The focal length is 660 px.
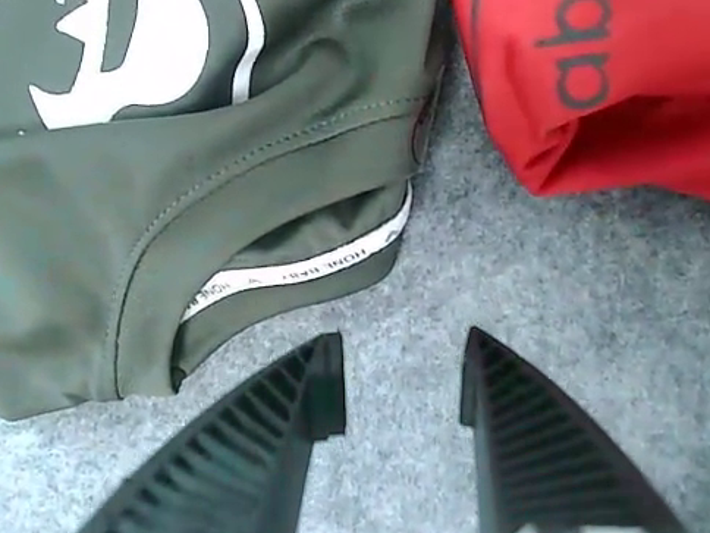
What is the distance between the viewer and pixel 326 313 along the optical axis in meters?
0.221

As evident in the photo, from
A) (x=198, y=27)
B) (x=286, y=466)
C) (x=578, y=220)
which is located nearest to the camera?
(x=286, y=466)

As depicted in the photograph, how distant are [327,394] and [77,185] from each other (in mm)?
108

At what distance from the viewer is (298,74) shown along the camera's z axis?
0.193 m

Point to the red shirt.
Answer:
(649, 33)

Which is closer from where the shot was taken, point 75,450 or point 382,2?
point 382,2

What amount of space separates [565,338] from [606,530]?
0.135 metres

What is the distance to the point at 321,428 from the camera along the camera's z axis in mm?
122

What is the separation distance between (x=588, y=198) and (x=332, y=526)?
13.8 centimetres

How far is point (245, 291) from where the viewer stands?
20.2 cm

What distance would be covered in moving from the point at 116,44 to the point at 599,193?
0.480 feet

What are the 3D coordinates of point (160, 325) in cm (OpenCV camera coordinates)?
(-5.9, 1.8, 20.3)

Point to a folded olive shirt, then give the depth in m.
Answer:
[137, 179], 0.183 m

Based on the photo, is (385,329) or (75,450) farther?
(75,450)

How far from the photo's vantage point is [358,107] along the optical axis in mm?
187

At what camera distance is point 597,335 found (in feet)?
0.677

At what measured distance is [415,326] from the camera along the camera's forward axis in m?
0.216

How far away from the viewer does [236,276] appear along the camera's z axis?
195mm

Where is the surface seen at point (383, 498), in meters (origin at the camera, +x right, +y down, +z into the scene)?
(0.010, 0.077, 0.225)
